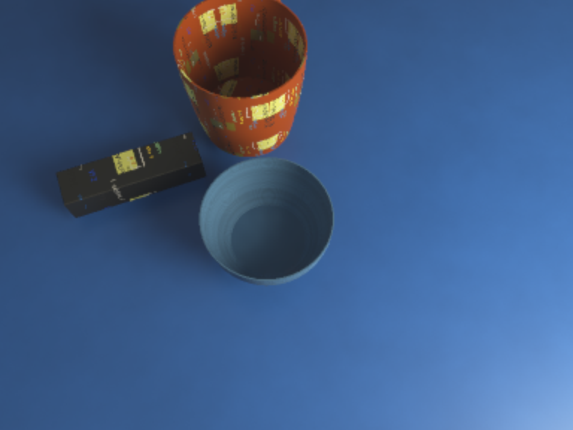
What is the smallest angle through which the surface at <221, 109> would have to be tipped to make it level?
Roughly 87°
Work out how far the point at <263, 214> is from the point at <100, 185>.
Roughly 12.7 cm
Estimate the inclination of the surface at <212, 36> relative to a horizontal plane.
Roughly 85°
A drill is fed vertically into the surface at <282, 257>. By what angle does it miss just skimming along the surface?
Roughly 90°
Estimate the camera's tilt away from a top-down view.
Roughly 24°
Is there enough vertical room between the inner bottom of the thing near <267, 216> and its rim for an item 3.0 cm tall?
Yes
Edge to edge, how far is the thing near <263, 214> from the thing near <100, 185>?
Roughly 3.1 cm
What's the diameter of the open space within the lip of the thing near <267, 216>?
Roughly 9.5 cm
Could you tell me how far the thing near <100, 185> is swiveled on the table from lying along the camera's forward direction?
Roughly 68°
